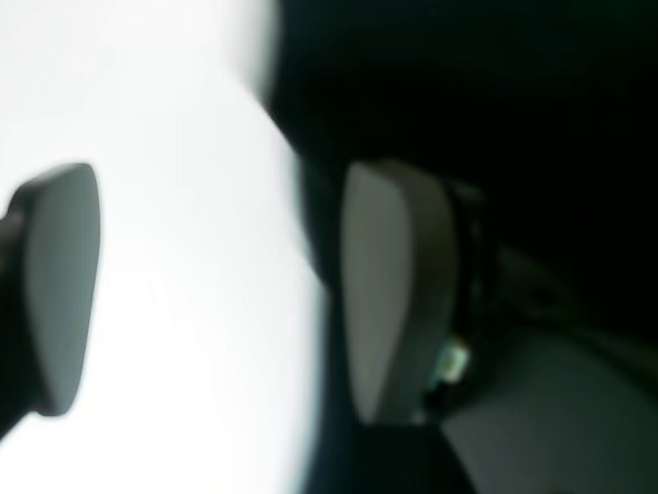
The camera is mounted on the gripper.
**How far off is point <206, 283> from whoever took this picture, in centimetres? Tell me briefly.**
Relative to the camera, point <206, 283> sits at a depth of 17.8 centimetres.

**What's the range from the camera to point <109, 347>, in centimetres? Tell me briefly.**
Point <109, 347> sits 18.1 centimetres from the camera.

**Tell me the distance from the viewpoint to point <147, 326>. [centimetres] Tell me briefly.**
Measured from the camera, point <147, 326> is 18.0 centimetres away.

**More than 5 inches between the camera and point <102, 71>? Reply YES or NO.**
YES

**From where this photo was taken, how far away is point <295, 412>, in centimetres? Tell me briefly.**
From where the picture was taken, point <295, 412> is about 17.4 centimetres away.

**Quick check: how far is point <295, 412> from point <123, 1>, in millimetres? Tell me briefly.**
A string stretched from point <295, 412> to point <123, 1> would measure 137 millimetres.

